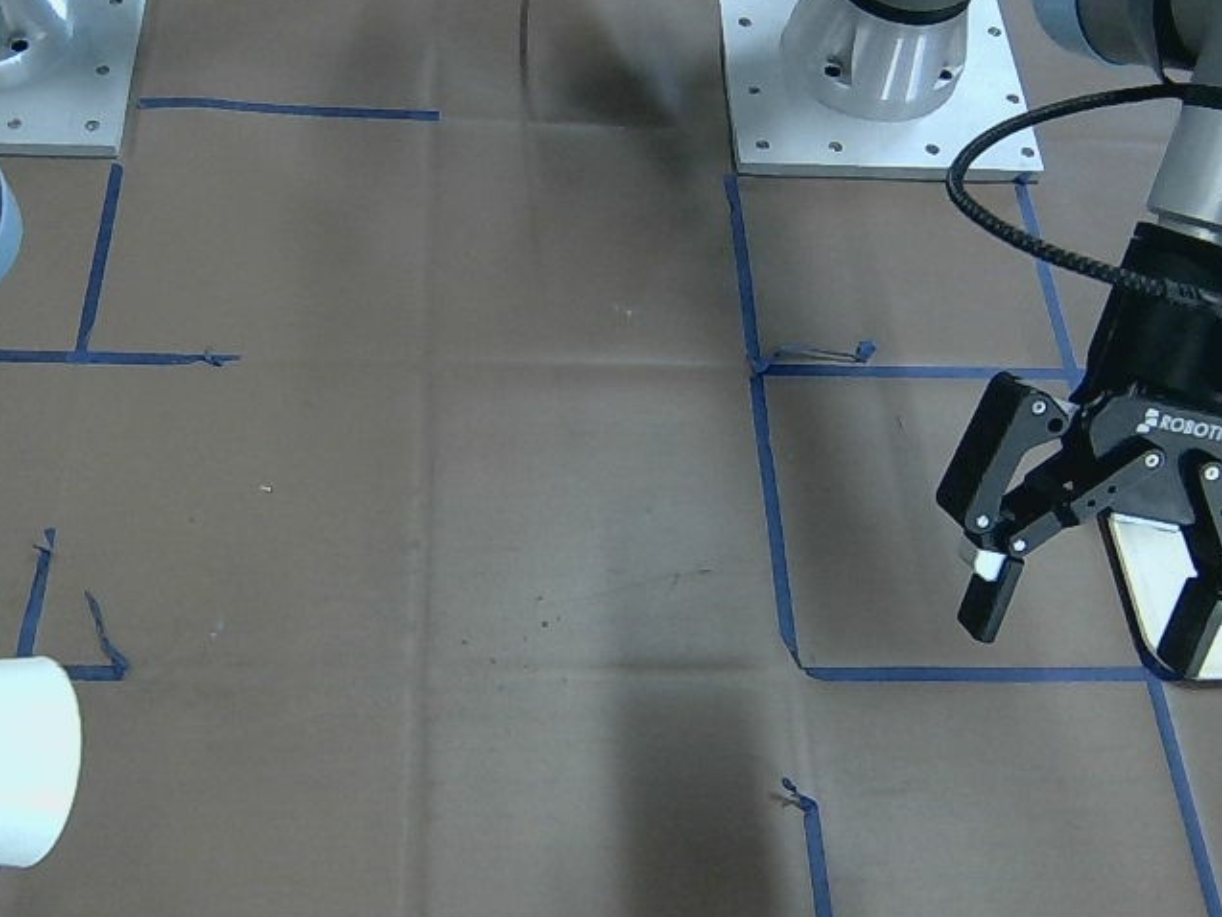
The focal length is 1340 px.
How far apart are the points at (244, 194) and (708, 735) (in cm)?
54.5
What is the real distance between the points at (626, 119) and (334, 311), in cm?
30.0
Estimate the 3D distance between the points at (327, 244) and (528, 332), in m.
0.174
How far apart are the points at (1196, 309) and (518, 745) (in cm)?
49.3
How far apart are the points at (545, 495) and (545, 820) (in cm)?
22.4
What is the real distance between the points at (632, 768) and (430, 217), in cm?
45.8
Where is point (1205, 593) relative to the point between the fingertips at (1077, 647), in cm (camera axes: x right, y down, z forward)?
5.0, -2.3, -0.5
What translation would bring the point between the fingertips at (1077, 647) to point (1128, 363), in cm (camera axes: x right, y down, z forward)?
-0.4, -11.2, -5.7
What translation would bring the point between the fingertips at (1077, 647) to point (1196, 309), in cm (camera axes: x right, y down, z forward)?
1.1, -12.9, -7.5
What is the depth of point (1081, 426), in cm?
50.5
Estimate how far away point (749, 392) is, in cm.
97.8
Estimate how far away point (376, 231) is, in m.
1.027
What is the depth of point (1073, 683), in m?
0.871
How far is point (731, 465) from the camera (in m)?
0.942
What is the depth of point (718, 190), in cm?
107.2
